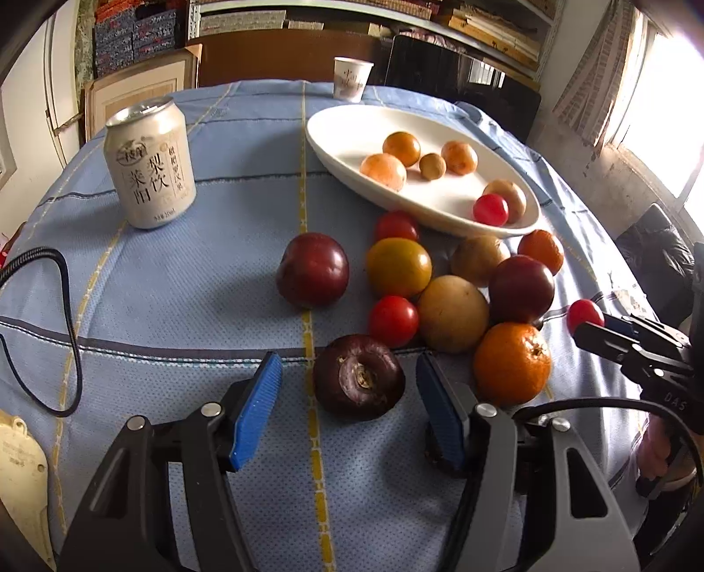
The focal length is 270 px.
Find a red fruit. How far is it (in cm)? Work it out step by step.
Location: (313, 269)
Endpoints: (300, 307), (328, 236)
Size in pixels = sqrt((328 - 300)**2 + (307 - 236)**2) = 76 px
Real size ~ 3.9 cm
Distance from the camera = focal length * real size / size in pixels = 270 * 3.9 / 76 = 13.9 cm
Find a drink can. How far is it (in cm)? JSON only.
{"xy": [148, 157], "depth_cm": 12.0}
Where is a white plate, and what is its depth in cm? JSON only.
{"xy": [343, 133], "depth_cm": 26.6}
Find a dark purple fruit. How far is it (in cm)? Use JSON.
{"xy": [357, 376], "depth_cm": 11.3}
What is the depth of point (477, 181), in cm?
28.0
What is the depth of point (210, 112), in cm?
31.5
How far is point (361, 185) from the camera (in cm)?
17.5
